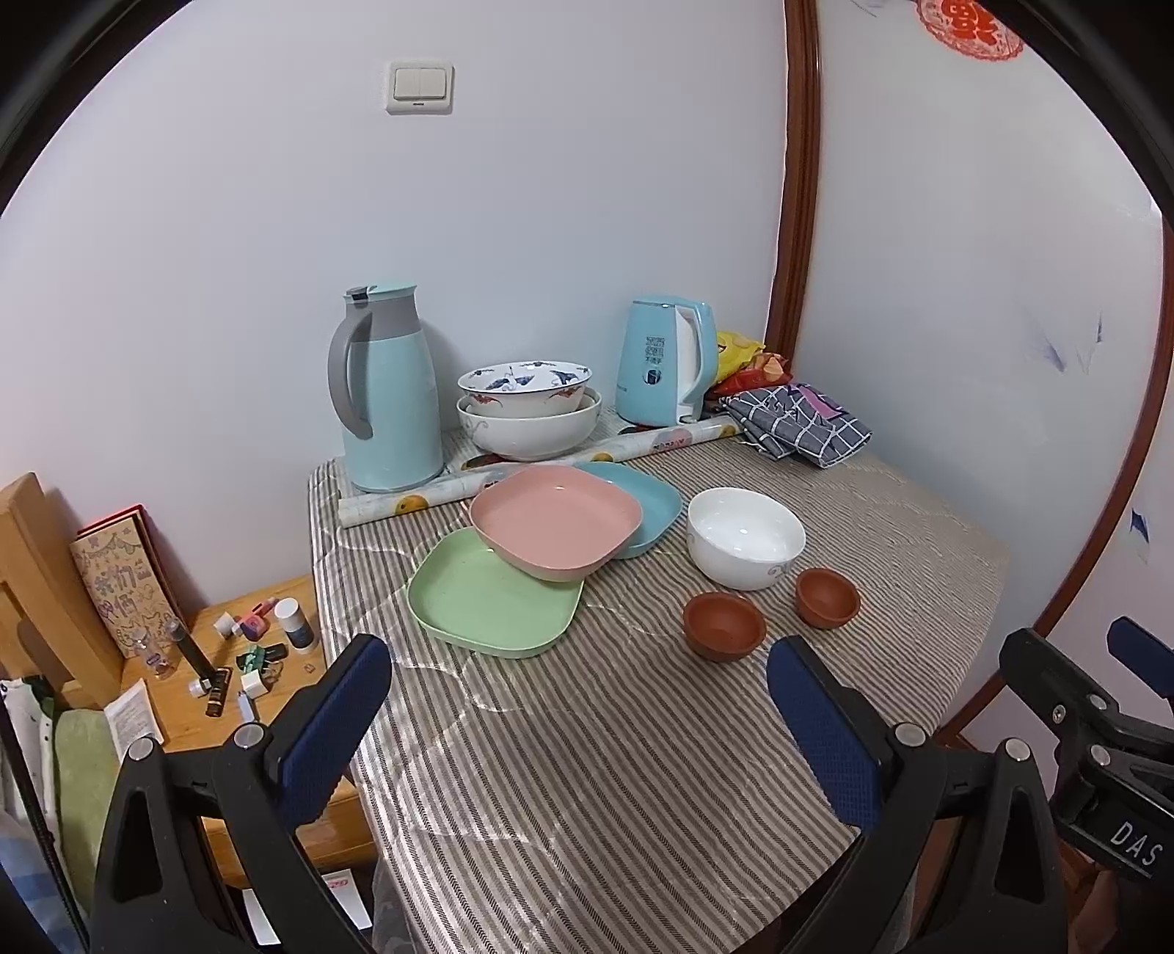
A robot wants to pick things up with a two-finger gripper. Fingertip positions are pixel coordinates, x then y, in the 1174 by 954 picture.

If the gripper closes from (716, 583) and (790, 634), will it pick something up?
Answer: No

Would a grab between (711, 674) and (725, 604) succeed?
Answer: No

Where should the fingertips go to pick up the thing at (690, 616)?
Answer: [[671, 617], [765, 656]]

